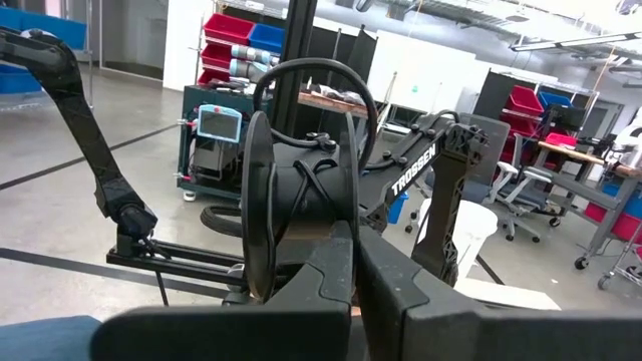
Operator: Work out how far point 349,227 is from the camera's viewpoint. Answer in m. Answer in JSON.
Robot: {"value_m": 0.10}
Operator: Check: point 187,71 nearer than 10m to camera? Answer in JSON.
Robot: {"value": true}
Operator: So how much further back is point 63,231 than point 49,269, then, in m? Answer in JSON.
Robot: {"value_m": 0.30}
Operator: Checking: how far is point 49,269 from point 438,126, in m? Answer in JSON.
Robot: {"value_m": 1.96}
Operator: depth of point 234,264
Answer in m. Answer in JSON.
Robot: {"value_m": 0.68}
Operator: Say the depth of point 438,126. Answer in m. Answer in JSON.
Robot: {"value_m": 0.43}
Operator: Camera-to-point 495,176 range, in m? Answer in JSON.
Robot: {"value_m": 3.09}
